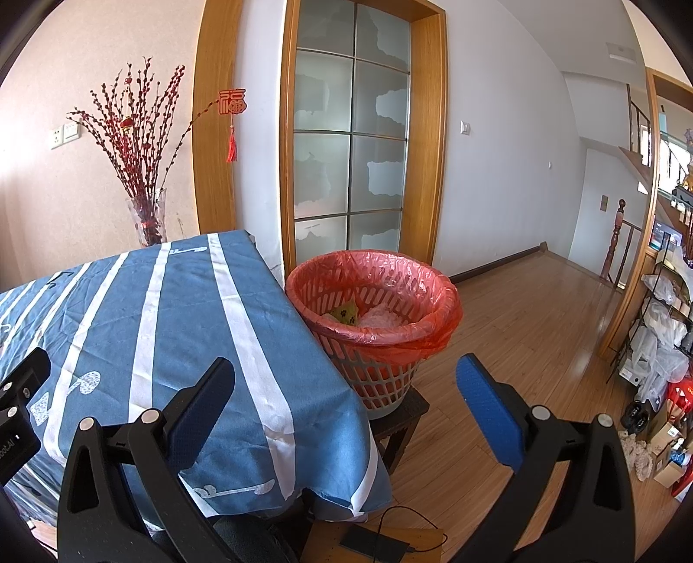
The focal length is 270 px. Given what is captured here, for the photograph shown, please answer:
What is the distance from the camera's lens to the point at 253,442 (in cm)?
19.3

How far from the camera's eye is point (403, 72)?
4.483ft

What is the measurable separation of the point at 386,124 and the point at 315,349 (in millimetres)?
1658

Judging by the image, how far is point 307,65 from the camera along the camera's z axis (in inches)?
42.87

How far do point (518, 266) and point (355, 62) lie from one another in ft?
8.347

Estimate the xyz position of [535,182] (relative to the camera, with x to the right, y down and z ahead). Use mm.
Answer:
(2112, -1104, 2282)

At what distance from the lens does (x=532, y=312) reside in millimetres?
1725

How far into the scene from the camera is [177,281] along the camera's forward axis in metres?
0.406

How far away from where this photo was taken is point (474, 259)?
211.6 centimetres

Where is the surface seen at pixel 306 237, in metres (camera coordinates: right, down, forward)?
(-0.237, -0.263, 1.575)

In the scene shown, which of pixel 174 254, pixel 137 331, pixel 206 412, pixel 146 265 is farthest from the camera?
pixel 174 254

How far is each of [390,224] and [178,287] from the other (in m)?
1.636

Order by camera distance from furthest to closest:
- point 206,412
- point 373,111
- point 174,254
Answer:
point 373,111
point 174,254
point 206,412

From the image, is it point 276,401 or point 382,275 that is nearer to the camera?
point 276,401

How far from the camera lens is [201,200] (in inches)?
35.69

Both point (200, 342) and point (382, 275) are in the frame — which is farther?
point (382, 275)

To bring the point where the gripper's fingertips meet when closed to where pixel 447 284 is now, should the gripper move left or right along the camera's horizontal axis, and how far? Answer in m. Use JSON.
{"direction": "right", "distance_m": 0.173}

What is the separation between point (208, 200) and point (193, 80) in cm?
51.3

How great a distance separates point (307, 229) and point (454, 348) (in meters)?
1.101

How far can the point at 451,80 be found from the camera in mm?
1252

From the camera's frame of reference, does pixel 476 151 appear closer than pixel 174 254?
No

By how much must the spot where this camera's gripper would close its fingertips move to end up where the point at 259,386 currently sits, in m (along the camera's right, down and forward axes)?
(-0.083, 0.062, 0.100)

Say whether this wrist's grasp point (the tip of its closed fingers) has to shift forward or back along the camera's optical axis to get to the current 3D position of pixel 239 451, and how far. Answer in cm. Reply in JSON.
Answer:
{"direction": "forward", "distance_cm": 5.8}

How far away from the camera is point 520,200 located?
7.264ft

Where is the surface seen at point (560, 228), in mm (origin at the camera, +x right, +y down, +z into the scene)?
(3588, -896, 3343)

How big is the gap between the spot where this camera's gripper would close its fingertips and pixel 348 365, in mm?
250

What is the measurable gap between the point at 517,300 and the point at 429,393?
4.383 feet
